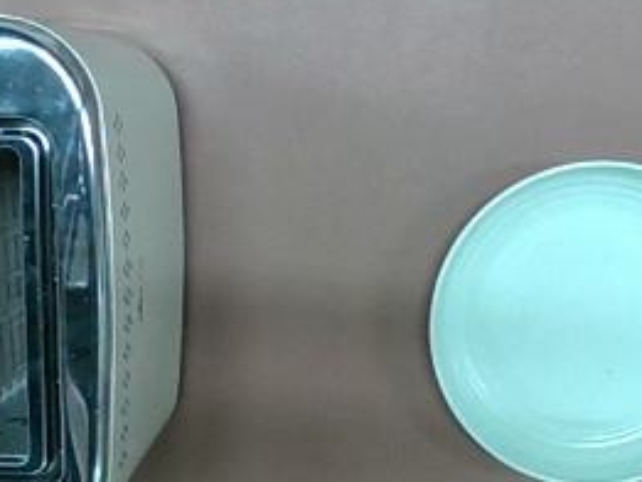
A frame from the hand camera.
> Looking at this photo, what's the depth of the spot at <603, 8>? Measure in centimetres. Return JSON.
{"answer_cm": 55.6}
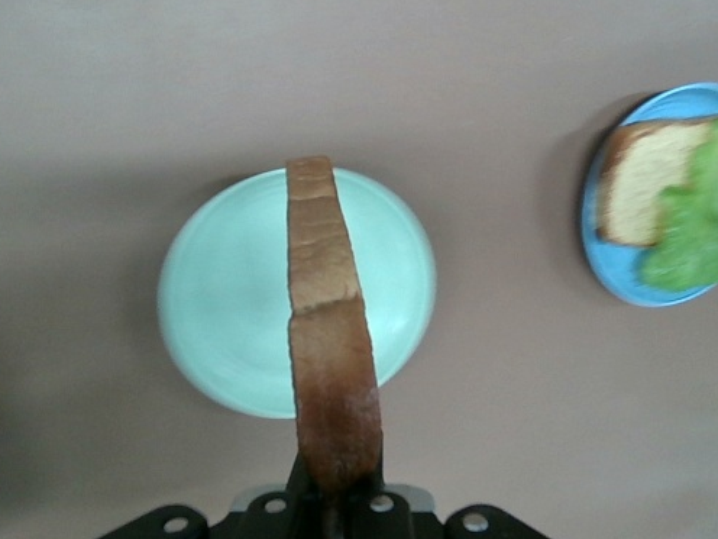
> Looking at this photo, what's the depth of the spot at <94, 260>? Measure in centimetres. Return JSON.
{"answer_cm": 39.9}
